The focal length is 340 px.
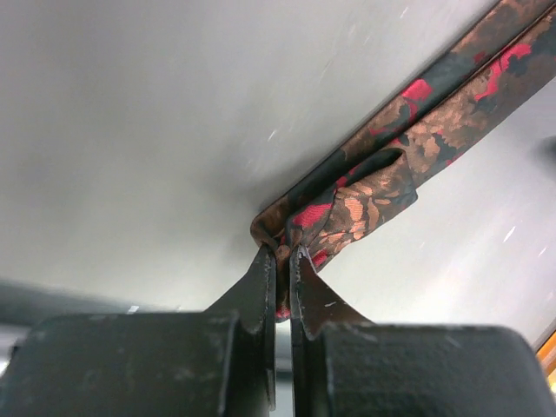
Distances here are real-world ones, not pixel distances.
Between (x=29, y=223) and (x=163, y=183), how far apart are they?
49 mm

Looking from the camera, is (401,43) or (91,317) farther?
(401,43)

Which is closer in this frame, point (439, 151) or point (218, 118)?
point (218, 118)

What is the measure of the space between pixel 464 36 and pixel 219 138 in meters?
0.126

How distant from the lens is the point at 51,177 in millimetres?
119

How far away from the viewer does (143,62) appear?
0.379 ft

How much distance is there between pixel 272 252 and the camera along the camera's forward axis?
13.3 centimetres

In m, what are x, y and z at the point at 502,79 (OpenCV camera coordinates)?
(0.108, -0.064, 0.165)

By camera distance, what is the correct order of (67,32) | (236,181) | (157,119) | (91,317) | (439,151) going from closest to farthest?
(91,317) → (67,32) → (157,119) → (236,181) → (439,151)

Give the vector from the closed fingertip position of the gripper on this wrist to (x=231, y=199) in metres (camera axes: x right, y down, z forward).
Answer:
(-0.024, -0.023, 0.002)

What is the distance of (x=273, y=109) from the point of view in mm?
141

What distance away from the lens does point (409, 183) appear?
0.164 m

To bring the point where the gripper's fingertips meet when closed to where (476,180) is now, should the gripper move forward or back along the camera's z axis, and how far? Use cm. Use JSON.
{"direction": "forward", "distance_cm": 6.6}

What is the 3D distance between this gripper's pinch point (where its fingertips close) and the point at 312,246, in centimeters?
1.2

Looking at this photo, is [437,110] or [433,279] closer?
[437,110]

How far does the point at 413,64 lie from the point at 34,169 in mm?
164

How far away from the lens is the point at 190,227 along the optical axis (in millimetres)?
149

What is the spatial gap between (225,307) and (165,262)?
0.080m

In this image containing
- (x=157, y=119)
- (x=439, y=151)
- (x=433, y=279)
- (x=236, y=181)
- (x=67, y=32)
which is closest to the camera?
(x=67, y=32)

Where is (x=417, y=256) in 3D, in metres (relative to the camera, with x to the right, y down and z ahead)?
(0.089, 0.031, 0.223)

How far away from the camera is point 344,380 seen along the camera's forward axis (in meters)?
0.030

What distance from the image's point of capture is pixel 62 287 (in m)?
0.137

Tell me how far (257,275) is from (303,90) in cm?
8.2

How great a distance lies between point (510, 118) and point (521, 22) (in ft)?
0.196

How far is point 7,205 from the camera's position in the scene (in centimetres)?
11.7

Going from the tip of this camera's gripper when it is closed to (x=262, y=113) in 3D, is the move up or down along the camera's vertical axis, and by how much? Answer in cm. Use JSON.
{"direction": "up", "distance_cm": 5.9}

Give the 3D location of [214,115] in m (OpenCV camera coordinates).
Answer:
(-0.027, -0.037, 0.133)
